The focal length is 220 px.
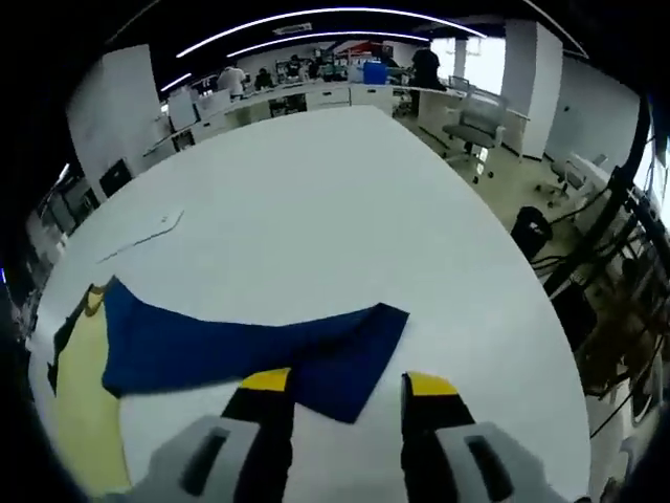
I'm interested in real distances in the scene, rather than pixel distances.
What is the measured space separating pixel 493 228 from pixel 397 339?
181 mm

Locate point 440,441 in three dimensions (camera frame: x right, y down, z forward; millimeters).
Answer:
(30, 54, 49)

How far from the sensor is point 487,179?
1.673 metres

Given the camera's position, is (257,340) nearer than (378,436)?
No

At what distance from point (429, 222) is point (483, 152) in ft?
9.633

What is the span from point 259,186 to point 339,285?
22.6cm

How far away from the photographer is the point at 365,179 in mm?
286

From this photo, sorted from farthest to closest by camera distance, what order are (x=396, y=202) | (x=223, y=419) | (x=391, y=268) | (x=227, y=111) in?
(x=227, y=111) → (x=396, y=202) → (x=391, y=268) → (x=223, y=419)

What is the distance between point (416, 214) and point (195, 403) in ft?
0.939

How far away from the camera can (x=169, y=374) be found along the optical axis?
13.2 centimetres

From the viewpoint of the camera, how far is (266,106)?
9.767 feet

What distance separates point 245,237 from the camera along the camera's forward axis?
23.4cm

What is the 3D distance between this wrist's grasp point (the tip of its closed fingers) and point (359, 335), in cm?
2.4

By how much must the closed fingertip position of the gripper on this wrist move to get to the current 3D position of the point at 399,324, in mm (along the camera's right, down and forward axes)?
(28, -17, 25)

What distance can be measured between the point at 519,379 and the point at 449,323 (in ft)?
0.263

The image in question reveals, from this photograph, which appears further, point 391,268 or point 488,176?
point 488,176

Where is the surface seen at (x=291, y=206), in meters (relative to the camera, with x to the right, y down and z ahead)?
(-0.065, -0.079, 0.260)

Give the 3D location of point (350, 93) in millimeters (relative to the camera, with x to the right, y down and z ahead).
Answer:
(49, -1523, 1447)

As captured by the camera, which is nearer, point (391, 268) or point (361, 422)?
point (361, 422)

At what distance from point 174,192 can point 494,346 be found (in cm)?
59.5

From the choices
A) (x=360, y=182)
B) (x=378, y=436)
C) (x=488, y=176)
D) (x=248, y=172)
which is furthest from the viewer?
(x=488, y=176)

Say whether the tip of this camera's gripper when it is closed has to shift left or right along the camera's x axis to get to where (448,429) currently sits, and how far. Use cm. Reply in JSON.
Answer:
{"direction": "right", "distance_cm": 2.4}

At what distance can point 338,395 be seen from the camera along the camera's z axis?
0.126m

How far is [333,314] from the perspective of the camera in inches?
6.62

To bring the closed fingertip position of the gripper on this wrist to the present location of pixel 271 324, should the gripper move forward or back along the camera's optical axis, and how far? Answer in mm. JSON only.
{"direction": "forward", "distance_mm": 39}

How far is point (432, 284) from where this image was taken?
0.177 meters

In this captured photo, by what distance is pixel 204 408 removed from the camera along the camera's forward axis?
0.401 feet
